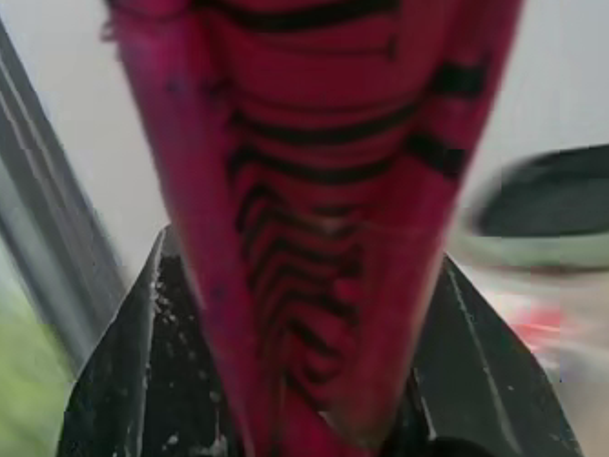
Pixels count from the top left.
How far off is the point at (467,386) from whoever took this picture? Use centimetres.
Roughly 6.5 centimetres
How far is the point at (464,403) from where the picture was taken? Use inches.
Roughly 2.5 inches
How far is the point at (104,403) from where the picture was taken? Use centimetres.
Roughly 6.1 centimetres
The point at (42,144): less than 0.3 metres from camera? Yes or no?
No
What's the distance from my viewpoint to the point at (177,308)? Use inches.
Roughly 2.6 inches
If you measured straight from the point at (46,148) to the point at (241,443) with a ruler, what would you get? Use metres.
Roughly 0.582 metres
